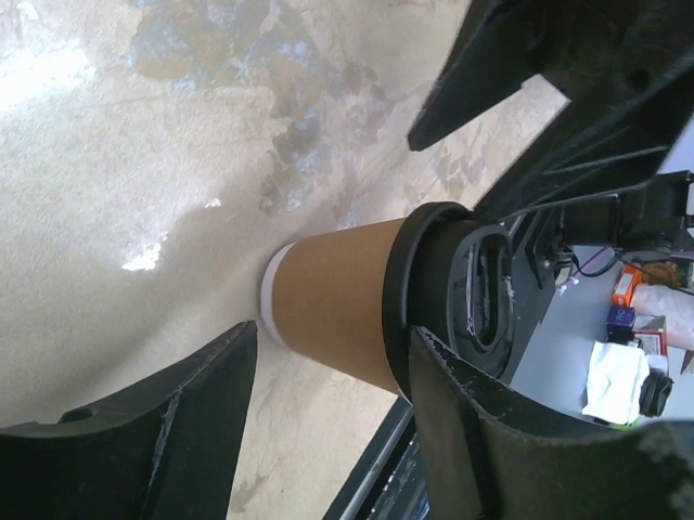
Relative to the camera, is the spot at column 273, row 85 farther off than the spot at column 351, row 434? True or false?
false
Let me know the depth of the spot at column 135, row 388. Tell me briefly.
Estimated at 8.8cm.
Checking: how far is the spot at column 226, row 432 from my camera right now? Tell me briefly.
Looks like 11.0cm.
